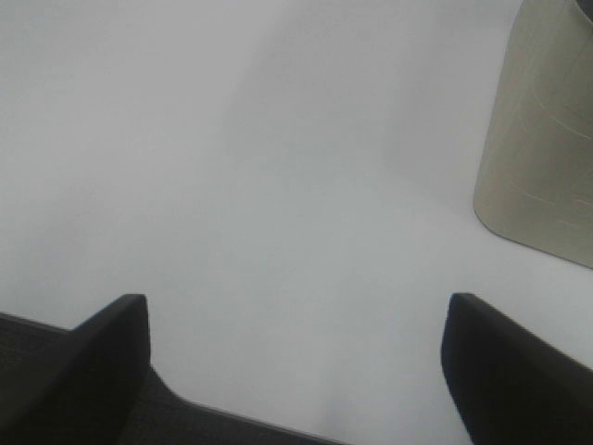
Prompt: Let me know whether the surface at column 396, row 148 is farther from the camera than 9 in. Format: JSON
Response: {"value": true}

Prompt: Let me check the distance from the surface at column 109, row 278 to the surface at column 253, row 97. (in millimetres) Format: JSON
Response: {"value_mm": 222}

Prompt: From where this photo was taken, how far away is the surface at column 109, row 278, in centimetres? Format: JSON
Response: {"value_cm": 34.9}

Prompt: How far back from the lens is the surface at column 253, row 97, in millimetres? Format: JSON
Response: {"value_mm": 464}

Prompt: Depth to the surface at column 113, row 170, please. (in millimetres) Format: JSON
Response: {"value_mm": 404}

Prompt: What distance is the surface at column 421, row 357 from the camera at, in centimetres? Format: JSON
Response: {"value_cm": 33.2}

